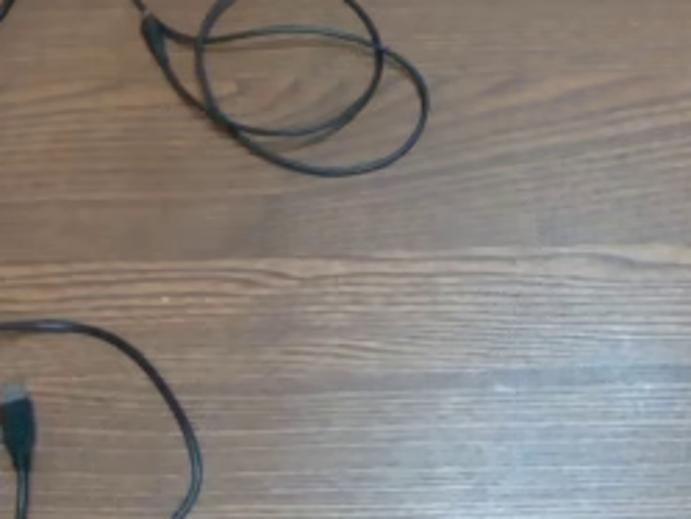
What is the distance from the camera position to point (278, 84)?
0.58 metres

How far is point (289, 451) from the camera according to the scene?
493 mm

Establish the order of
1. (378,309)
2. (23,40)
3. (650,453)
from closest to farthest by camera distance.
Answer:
(650,453) < (378,309) < (23,40)

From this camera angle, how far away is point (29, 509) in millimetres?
489

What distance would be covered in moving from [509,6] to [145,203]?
270 millimetres

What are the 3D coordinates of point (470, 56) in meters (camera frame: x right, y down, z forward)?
(0.082, -0.133, 0.578)

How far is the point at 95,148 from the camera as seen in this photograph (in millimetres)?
565

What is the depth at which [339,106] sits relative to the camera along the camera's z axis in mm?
568

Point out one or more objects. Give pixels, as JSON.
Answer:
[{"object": "coiled cable", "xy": [289, 67]}]

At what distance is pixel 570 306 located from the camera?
1.684 feet

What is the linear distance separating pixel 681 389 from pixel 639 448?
41mm

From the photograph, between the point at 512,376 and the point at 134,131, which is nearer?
the point at 512,376

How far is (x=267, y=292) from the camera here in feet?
1.72

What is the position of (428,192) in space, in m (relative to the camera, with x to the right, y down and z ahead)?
(0.051, -0.041, 0.543)

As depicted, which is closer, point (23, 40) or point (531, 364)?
point (531, 364)

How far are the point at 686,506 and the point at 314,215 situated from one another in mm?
261

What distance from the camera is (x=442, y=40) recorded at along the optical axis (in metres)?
0.58

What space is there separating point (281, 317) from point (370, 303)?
5.0 centimetres
